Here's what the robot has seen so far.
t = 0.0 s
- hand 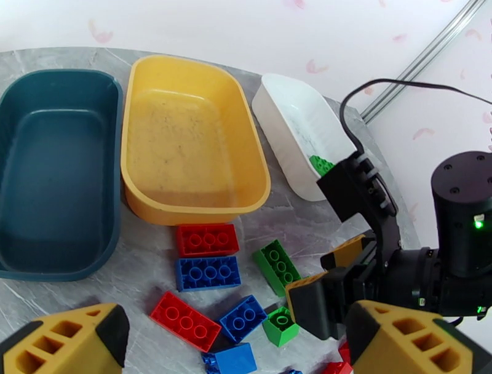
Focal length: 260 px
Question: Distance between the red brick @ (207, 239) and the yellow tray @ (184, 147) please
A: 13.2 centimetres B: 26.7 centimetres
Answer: A

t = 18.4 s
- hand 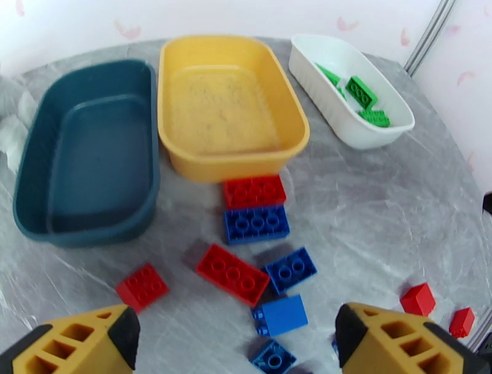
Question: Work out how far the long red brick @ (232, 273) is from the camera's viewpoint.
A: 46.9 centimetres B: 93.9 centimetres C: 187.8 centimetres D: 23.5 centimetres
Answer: D

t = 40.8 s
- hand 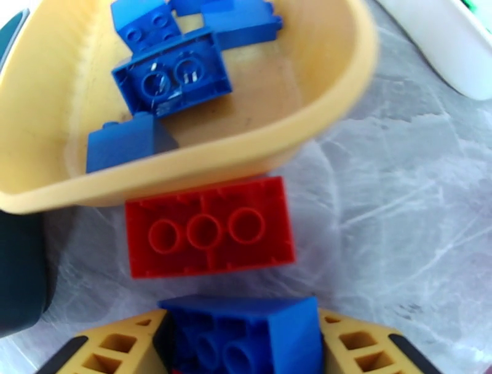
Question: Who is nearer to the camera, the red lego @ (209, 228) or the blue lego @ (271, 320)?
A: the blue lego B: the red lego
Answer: A

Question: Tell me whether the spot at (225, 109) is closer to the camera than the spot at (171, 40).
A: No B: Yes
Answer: A

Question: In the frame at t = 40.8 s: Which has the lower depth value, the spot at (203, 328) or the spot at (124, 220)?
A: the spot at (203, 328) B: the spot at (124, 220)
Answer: A

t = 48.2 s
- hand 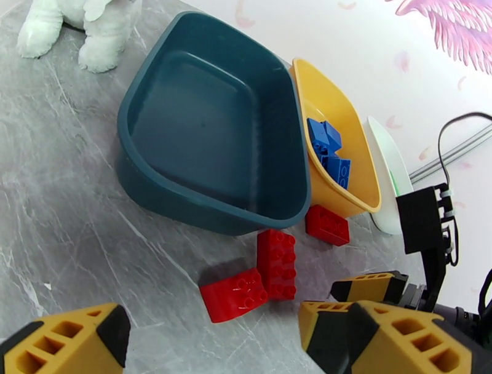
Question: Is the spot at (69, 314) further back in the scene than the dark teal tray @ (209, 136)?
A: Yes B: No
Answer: B

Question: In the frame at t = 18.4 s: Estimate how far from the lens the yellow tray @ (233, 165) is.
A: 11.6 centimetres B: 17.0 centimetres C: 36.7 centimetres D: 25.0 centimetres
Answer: D

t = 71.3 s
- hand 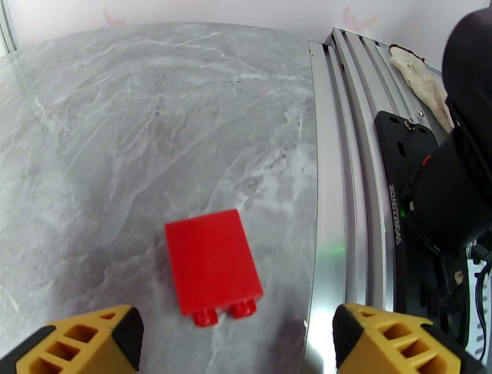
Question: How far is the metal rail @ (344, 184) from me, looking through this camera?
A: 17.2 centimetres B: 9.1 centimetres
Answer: A

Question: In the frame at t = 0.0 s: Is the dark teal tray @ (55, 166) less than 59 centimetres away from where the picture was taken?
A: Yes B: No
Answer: A

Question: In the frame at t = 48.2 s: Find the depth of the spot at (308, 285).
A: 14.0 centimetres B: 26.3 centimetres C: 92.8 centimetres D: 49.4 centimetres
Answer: B

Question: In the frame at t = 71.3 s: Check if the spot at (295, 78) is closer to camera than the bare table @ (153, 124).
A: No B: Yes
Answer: A

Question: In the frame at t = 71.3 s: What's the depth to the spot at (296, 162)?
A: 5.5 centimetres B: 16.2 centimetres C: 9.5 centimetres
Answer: B

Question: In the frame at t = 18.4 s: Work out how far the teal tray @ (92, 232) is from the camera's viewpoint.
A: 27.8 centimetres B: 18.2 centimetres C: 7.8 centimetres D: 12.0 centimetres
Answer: B

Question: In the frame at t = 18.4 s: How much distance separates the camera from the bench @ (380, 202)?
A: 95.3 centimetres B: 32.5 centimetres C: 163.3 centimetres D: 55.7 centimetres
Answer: B

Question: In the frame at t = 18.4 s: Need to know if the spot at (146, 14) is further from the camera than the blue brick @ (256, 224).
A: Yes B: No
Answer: A

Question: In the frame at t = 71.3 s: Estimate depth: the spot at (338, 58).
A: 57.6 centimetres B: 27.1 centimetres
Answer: B

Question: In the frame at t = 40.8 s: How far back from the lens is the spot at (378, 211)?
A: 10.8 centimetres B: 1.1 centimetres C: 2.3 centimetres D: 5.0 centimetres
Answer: A

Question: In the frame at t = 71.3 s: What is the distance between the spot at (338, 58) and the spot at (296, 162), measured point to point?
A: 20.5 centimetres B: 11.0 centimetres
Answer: A

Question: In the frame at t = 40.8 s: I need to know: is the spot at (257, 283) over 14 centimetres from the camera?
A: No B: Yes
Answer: A

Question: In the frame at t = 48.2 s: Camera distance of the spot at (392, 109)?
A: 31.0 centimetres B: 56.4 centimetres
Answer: B

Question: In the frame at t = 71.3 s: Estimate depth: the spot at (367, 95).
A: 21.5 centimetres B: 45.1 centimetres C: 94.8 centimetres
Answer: A

